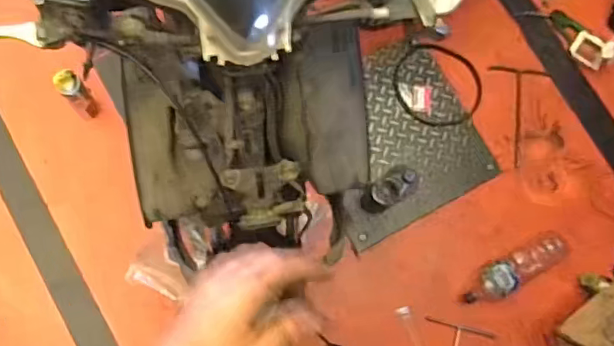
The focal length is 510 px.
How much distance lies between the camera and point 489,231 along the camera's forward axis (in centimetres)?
159.7

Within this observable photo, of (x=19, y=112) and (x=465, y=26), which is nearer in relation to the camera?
(x=19, y=112)

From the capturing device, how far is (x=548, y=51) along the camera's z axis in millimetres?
1887

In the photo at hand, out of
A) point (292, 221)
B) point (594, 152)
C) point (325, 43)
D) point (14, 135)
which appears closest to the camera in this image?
point (325, 43)

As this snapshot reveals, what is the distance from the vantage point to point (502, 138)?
5.568ft

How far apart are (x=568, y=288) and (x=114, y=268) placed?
1345mm

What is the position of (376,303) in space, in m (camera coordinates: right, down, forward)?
(0.201, 0.385, 1.517)

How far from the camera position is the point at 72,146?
4.790 ft

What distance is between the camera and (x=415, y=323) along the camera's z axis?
1.520m

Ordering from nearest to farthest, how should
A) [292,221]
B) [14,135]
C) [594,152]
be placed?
[292,221], [14,135], [594,152]

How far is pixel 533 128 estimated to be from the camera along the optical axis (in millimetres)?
1763

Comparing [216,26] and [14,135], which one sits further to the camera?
[14,135]

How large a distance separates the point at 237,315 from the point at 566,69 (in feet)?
5.980

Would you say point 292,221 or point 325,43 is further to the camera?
point 292,221

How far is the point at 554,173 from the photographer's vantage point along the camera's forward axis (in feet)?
5.712

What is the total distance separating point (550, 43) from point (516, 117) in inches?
14.05

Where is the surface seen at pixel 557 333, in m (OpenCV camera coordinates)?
(0.714, 0.465, 1.533)

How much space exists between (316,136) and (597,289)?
1.261 meters

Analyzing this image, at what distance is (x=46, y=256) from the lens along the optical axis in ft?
4.680

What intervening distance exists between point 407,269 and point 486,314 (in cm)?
25.5

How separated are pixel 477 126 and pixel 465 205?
267 millimetres

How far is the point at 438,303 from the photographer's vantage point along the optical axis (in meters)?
1.537

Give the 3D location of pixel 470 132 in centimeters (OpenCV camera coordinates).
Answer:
(49.6, -11.9, 166.1)
